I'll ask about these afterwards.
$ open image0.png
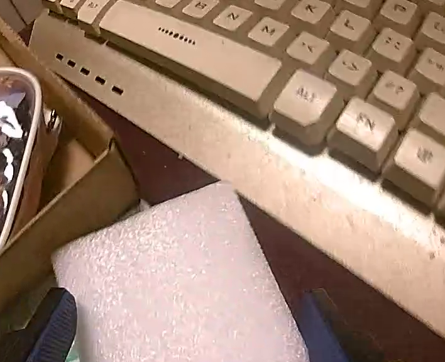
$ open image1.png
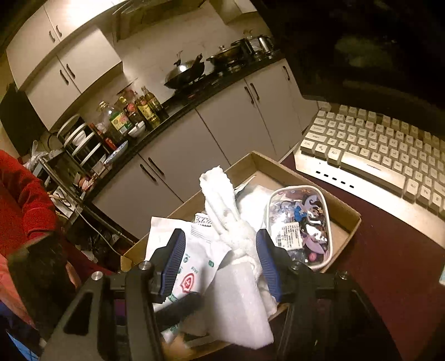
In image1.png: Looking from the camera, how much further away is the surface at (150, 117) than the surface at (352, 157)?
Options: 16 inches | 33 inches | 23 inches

33 inches

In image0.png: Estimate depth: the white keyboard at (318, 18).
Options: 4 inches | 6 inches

6 inches

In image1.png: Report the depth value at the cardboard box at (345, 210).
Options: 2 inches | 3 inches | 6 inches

6 inches

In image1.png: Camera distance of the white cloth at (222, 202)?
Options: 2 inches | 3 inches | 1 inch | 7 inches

7 inches

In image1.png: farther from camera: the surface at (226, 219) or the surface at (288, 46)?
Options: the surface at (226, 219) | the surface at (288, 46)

the surface at (288, 46)

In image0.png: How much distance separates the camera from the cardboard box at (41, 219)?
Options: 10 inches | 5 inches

5 inches

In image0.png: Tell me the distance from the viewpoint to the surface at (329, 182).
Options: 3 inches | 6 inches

6 inches

